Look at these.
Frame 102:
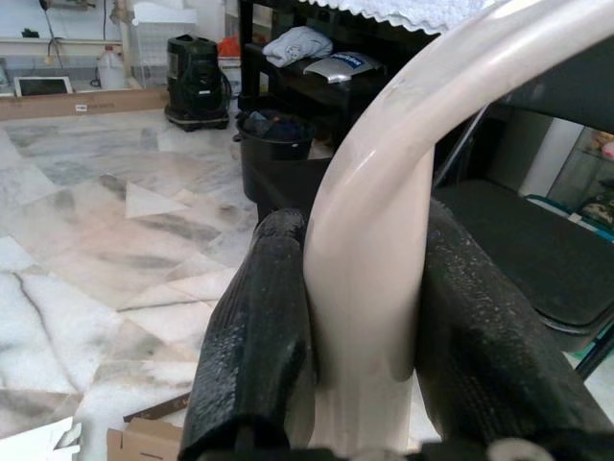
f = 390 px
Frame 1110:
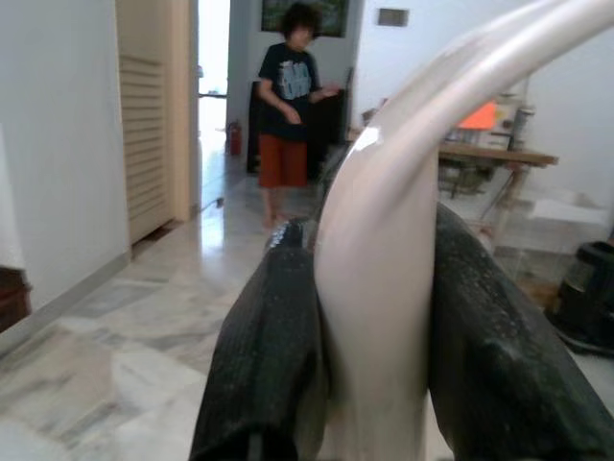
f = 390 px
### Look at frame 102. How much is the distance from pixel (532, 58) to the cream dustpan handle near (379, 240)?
0.053m

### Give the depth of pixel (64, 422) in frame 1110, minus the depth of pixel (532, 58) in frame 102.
0.868m

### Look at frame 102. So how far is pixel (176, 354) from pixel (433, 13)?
1.090m

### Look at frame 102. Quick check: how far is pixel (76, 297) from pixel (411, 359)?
1.087m

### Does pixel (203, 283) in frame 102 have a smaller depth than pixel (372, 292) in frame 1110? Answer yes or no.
no

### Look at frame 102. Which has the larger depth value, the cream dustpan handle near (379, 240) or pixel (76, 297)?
pixel (76, 297)

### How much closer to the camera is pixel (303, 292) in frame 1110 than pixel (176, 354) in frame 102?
0.797m

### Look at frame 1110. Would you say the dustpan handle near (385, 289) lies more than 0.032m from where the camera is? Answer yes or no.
yes

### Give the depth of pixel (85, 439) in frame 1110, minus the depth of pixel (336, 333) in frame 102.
0.844m

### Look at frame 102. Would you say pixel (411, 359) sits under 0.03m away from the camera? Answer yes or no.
no

